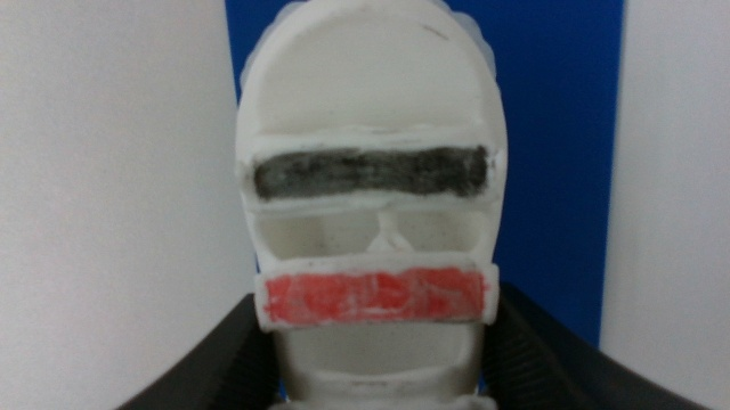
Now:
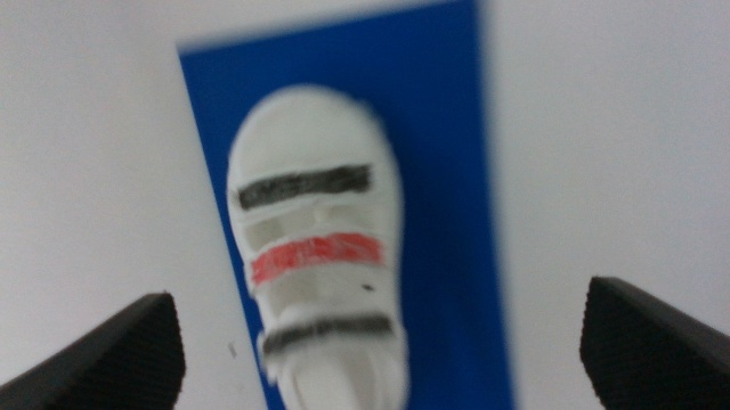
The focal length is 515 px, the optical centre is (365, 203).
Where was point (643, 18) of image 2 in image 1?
out of view
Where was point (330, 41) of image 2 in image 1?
out of view
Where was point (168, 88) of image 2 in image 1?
out of view
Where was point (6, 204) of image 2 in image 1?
out of view
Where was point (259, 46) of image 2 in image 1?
out of view
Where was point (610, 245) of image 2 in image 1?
out of view
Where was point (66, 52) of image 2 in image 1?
out of view
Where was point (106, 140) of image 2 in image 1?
out of view
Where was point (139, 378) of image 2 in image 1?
on the gripper
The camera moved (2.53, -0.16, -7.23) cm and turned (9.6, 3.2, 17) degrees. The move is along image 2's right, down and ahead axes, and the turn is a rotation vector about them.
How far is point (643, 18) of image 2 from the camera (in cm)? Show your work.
Same point in image 1: out of view, so can't triangulate
Depth by eye ~ 20.0 cm
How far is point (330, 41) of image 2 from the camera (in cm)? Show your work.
Same point in image 1: out of view, so can't triangulate
Depth by eye ~ 20.2 cm
